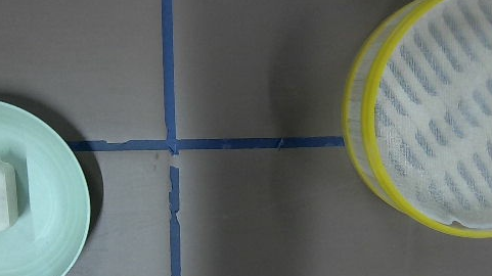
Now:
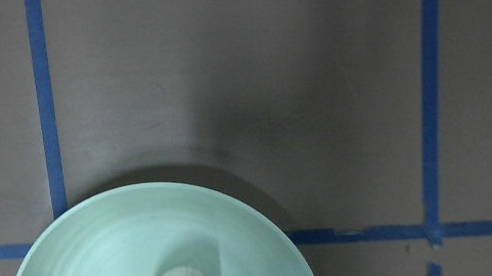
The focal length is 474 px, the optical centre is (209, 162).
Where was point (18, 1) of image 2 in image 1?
out of view
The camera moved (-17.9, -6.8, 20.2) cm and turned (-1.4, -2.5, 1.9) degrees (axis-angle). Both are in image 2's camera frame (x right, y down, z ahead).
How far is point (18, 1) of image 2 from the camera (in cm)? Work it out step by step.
Same point in image 1: out of view, so can't triangulate
Depth ≈ 24.5 cm
